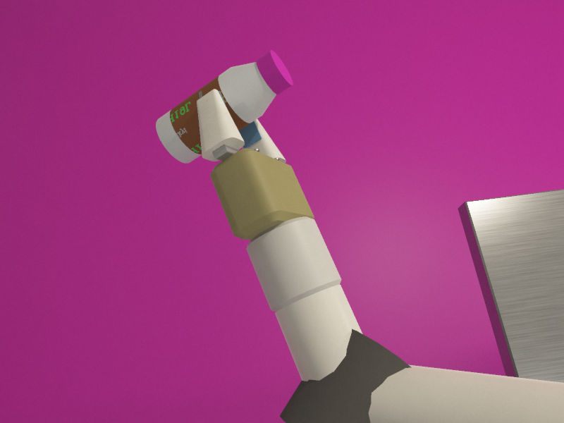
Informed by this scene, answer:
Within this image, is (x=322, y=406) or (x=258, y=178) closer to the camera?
(x=322, y=406)

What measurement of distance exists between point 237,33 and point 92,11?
53.6cm

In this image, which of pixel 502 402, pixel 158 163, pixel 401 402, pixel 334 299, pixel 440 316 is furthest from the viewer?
pixel 158 163

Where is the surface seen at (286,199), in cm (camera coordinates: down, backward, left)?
(-0.8, -31.8, -0.3)

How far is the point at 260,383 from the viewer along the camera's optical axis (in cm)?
120.2

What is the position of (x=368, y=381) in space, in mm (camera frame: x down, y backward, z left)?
(103, -275, -52)

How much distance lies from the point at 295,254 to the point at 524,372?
0.398m

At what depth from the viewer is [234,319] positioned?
1.259 metres

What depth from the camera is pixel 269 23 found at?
1.618 m

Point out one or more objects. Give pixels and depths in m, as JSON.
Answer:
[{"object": "bottle", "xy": [239, 99], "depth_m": 0.335}]

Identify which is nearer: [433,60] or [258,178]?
[258,178]

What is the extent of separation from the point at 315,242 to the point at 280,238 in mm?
25

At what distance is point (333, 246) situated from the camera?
133.1 cm

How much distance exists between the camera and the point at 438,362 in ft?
3.997

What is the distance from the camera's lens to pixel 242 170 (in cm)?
30.4

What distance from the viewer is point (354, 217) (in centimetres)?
136.3

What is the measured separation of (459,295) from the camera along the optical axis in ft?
4.201

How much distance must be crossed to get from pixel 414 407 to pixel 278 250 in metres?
0.123
